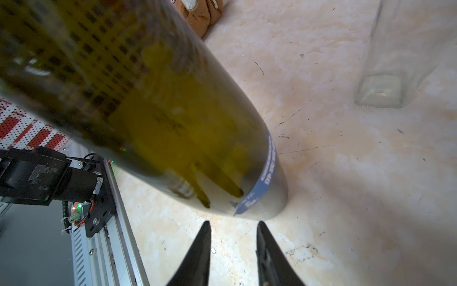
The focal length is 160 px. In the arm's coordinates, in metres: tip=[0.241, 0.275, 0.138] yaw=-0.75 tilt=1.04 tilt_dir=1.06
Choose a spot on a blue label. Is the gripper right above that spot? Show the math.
Blue label: at (248, 201)
Going straight down, the gripper lands at: (270, 237)
Offset right in the image ≈ 0.012 m, after correcting for the viewing angle (in raw pixels, the point is left of the landing spot)
Offset up in the image ≈ 0.015 m
Image right, in the arm's axes = (cos(yaw), sin(yaw)) = (cos(-0.75), sin(-0.75)) = (0.732, -0.682)
Image up, in the arm's axes = (-sin(yaw), cos(yaw)) = (0.682, 0.732)
Move = offset right × image right + offset up × image up = 0.012 × (0.732, -0.682) + 0.015 × (0.682, 0.732) = (0.019, 0.003) m
Goal = tip + move = (0.241, 0.275) + (0.019, 0.003) = (0.260, 0.278) m
Distance to move = √(0.019² + 0.003²) = 0.019 m
Lined up (within 0.02 m)? 0.019 < 0.02, so yes
